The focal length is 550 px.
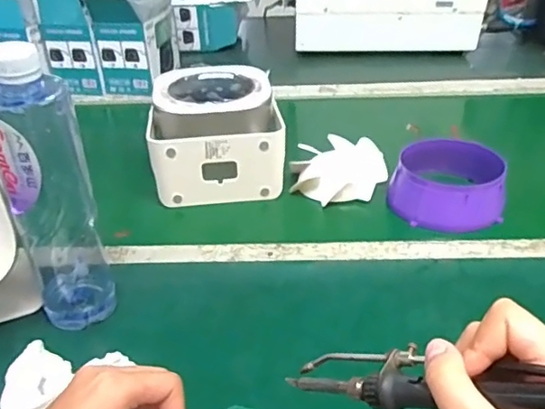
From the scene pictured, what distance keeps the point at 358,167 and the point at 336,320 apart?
0.25 meters

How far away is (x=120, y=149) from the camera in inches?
38.96

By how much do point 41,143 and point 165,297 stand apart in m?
0.17

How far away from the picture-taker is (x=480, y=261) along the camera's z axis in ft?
1.77

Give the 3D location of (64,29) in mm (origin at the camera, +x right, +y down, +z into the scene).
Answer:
(-330, -272, 913)

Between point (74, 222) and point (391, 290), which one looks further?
point (391, 290)

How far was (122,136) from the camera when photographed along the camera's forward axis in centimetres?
98.0

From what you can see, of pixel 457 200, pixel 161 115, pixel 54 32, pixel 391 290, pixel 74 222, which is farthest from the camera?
pixel 54 32

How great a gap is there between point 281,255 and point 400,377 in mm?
294

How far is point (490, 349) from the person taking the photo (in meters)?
0.25

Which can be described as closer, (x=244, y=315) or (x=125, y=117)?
(x=244, y=315)

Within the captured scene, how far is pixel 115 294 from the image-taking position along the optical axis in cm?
49.3

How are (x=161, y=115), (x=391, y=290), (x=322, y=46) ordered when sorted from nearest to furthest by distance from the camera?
(x=391, y=290) → (x=161, y=115) → (x=322, y=46)

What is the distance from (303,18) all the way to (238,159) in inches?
19.43

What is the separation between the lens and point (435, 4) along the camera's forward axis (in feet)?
3.32

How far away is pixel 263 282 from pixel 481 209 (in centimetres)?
25.3

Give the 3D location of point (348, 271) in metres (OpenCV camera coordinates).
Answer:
(0.073, 0.066, 0.531)

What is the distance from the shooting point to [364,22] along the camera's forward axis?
1.03 m

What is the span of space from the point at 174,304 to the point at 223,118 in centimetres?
26.8

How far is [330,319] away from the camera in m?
0.47

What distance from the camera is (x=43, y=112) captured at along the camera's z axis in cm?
37.5

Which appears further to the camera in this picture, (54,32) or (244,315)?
(54,32)

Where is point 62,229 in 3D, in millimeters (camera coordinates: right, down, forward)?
(-162, 21, 424)
